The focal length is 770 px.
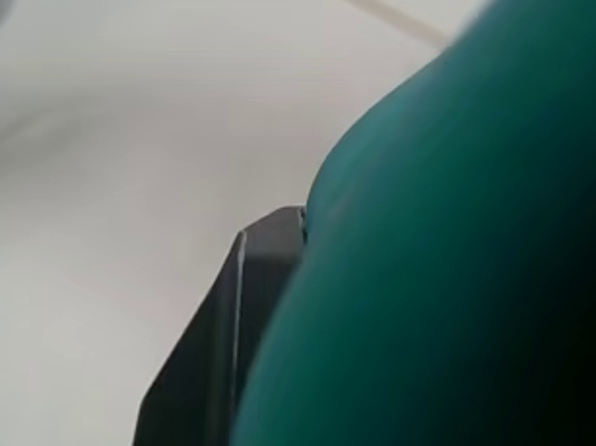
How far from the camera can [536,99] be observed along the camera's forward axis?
0.06 meters

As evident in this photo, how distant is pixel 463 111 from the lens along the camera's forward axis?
0.06 meters

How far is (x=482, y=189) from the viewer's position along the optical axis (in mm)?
59

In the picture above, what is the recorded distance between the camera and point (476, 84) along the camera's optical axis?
2.39 inches

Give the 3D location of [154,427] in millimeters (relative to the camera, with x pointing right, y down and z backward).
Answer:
(-13, 19, -72)

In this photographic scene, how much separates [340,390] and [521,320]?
0.049ft

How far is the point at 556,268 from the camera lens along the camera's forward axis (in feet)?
0.19

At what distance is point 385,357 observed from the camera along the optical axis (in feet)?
0.19

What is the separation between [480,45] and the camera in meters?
0.06

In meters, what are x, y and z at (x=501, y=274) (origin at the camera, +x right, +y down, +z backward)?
(0.016, 0.004, -0.059)

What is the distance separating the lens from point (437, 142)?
61 millimetres

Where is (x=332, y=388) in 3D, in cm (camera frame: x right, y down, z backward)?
(0.3, 1.3, -6.0)

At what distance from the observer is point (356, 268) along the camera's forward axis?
0.06 metres
